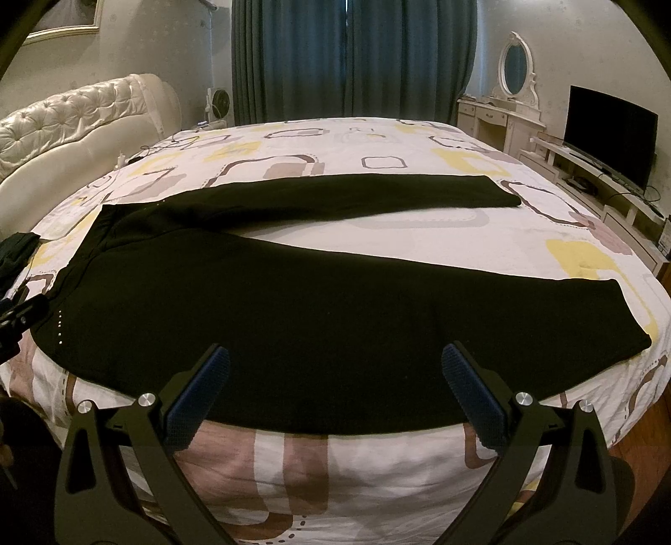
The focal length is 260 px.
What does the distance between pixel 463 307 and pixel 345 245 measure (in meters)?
0.152

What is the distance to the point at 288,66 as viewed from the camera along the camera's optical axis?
2239mm

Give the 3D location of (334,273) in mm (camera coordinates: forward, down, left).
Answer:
(251, 2, 2)

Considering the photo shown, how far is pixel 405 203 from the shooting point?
389 mm

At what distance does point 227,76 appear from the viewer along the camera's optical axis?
223.4 centimetres

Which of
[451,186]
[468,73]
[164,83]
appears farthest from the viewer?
[468,73]

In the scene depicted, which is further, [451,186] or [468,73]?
[468,73]

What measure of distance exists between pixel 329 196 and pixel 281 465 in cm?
35.3

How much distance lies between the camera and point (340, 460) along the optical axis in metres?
0.124

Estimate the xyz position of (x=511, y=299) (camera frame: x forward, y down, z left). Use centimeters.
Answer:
(21.9, 3.0, -17.8)

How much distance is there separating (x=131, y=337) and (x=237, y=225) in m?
0.206

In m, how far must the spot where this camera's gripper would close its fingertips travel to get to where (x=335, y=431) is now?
0.063

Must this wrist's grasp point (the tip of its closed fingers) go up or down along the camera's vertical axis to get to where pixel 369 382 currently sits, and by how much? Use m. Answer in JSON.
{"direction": "down", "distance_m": 0.040}

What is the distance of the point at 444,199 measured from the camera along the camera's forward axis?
1.321 feet

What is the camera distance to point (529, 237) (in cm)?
32.7

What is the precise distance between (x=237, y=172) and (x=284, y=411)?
0.576 m

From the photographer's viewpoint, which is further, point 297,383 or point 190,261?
point 190,261

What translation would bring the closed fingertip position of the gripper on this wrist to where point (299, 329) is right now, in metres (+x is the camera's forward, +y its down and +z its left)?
(0.069, 0.009, 0.030)

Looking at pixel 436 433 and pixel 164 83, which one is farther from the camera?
pixel 164 83

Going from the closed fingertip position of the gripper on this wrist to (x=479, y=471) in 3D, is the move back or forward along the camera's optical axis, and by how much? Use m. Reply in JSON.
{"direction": "back", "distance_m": 0.022}

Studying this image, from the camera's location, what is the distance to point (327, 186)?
16.21 inches

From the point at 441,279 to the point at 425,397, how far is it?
0.418 ft

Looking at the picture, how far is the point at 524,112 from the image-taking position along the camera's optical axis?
160.8 centimetres

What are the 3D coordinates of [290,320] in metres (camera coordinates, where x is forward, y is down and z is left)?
(0.205, 0.041, 0.037)

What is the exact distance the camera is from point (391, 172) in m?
0.535

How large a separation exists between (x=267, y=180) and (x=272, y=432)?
0.440 metres

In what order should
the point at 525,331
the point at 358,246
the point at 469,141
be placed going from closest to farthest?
the point at 525,331, the point at 358,246, the point at 469,141
